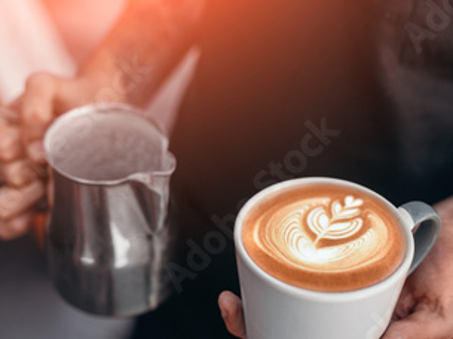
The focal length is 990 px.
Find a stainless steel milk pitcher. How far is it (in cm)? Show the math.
Position in the image: (107, 208)
Endpoints: (104, 104), (112, 314)
Size in the image = √((112 − 104)² + (314 − 104)²) = 210 px
True size ≈ 12.1 cm
Depth = focal length × true size ÷ size in the image = 990 × 12.1 ÷ 210 = 57.0 cm
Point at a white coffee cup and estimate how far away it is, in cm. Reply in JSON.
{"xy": [326, 315], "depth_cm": 46.4}
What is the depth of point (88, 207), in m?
0.54
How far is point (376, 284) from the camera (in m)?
0.47
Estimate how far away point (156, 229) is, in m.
0.57
